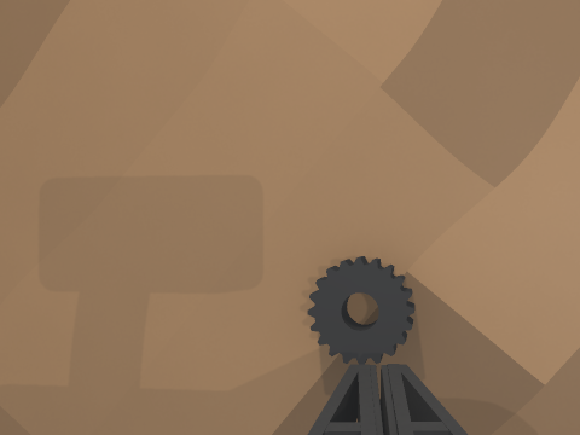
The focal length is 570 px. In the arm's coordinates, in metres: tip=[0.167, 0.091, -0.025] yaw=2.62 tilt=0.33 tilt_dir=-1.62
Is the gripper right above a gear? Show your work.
Gear: at (355, 332)
Spot straight below the gripper: (385, 364)
Gap right in the picture ≈ -0.005 m
Gap up in the picture ≈ 0.010 m
Picture right, in the arm's axes = (cos(yaw), sin(yaw)) = (cos(2.62), sin(2.62)) = (-0.867, 0.498)
Picture up, in the arm's axes = (-sin(yaw), cos(yaw)) = (-0.498, -0.867)
Move = gap right × picture right + gap up × picture up = -0.005 × (-0.867, 0.498) + 0.010 × (-0.498, -0.867) = (-0.001, -0.011) m
New position = tip + move = (0.167, 0.091) + (-0.001, -0.011) = (0.166, 0.080) m
Distance to move = √((-0.001)² + (-0.011)²) = 0.011 m
Lined up (within 0.02 m)? 0.011 < 0.02, so yes
